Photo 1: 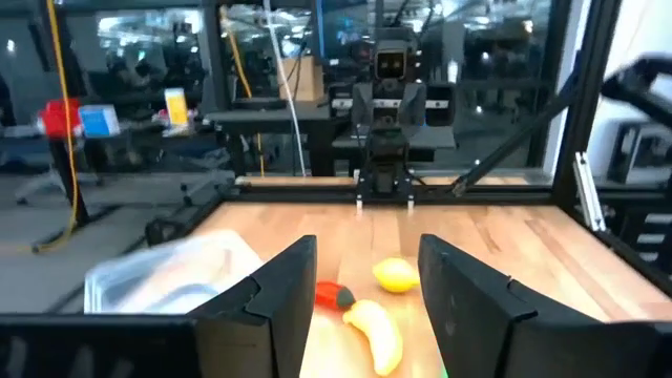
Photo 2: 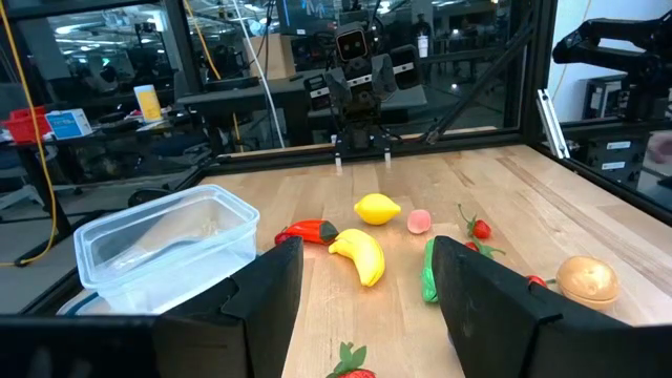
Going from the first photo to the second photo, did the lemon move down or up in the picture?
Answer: up
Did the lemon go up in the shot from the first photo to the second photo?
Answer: yes
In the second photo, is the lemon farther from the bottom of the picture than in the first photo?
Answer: yes
